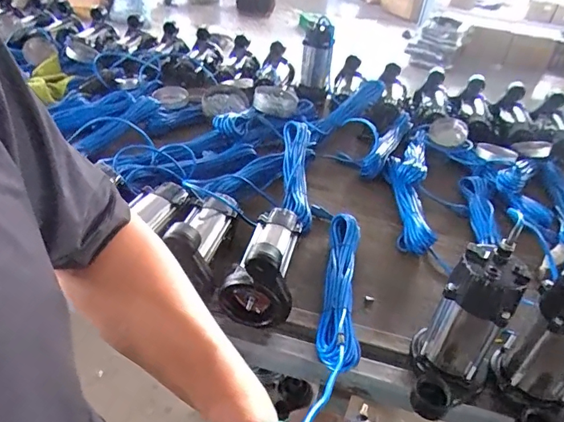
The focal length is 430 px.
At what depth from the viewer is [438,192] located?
1202 mm

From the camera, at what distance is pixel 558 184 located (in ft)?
3.795

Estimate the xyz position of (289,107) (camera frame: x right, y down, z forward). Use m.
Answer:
(0.025, -0.339, 1.424)

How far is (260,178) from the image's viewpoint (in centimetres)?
108.1

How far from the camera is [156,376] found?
1.203ft

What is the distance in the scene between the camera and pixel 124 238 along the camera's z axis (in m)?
0.391

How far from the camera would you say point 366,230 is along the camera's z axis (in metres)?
1.045

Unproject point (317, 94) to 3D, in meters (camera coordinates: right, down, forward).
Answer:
(0.127, -0.423, 1.579)

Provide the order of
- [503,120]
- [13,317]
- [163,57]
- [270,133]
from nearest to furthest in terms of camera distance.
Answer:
[13,317] → [270,133] → [503,120] → [163,57]

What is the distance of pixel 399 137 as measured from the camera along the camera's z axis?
1.304m

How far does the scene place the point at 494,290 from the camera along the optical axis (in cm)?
57.0

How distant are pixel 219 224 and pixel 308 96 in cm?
88.6

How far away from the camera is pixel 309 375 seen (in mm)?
712

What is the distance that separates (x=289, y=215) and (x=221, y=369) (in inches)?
22.22

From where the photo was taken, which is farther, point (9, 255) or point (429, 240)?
point (429, 240)

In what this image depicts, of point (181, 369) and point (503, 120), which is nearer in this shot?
point (181, 369)

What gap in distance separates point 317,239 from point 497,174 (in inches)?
21.14

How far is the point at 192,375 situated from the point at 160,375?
0.122ft

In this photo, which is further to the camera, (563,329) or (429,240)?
(429,240)

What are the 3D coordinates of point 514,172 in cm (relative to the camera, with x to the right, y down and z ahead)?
(61.3, -10.1, 114.5)

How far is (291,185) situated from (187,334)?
72.1 cm

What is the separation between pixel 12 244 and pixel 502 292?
0.558m

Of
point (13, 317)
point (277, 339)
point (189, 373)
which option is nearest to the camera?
point (13, 317)
